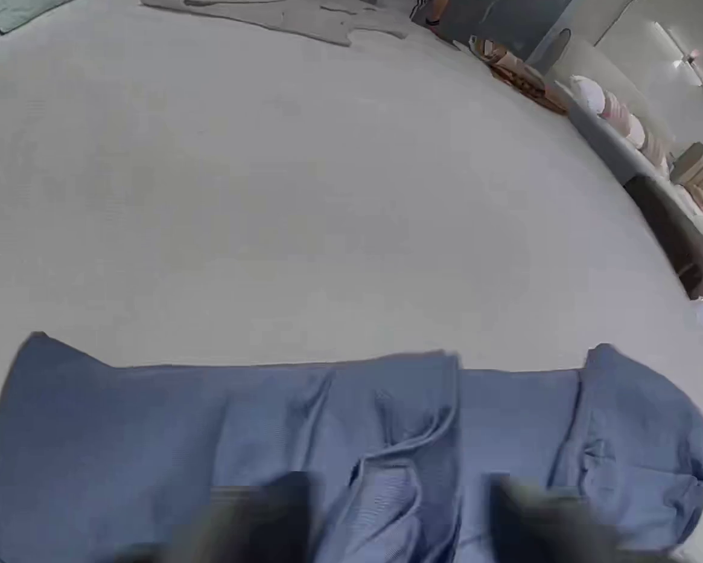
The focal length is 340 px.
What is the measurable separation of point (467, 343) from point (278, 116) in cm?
24.4

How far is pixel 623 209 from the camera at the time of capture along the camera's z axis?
55.8cm

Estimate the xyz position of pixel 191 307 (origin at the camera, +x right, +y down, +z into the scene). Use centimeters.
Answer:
(-7.9, 1.1, 15.9)

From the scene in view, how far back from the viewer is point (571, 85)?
2.107m

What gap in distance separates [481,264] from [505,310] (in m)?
0.042

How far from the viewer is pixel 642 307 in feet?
1.128

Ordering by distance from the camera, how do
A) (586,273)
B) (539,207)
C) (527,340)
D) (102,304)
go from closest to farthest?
(102,304) → (527,340) → (586,273) → (539,207)

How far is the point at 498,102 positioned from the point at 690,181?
14.745 feet

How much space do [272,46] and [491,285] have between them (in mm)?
413

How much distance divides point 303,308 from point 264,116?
194 mm

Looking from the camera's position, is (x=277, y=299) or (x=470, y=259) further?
(x=470, y=259)

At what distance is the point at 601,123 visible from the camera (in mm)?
1705

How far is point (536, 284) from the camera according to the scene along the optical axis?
26.4cm

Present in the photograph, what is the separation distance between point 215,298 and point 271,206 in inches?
2.97

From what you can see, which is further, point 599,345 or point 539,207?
point 539,207

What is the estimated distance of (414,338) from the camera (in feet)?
0.621

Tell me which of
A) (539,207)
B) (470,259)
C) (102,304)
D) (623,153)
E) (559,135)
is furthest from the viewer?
(623,153)

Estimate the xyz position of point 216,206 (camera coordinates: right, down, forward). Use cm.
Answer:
(-8.3, -4.7, 20.1)

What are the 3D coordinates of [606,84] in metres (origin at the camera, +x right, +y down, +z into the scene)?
(2.025, -1.782, 2.068)

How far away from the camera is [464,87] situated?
558 mm

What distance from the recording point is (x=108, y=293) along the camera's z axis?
0.486ft

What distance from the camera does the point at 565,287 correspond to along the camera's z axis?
282 mm

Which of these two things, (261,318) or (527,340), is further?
(527,340)
